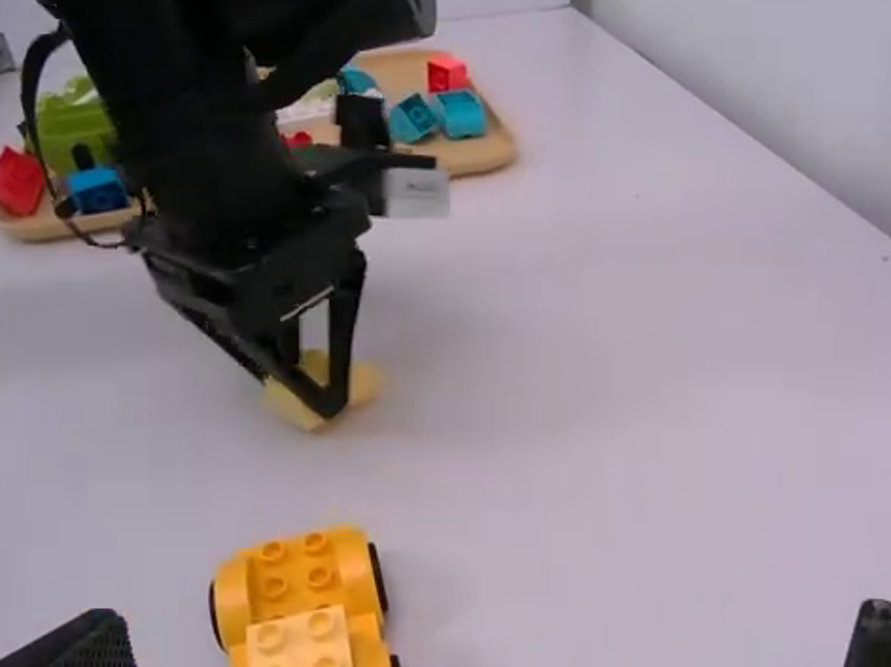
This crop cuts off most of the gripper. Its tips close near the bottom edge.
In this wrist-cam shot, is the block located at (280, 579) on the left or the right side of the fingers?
left
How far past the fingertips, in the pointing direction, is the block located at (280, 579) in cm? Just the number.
13.7
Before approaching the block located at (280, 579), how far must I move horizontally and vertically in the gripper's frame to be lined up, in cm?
7.4 left / 11.0 down
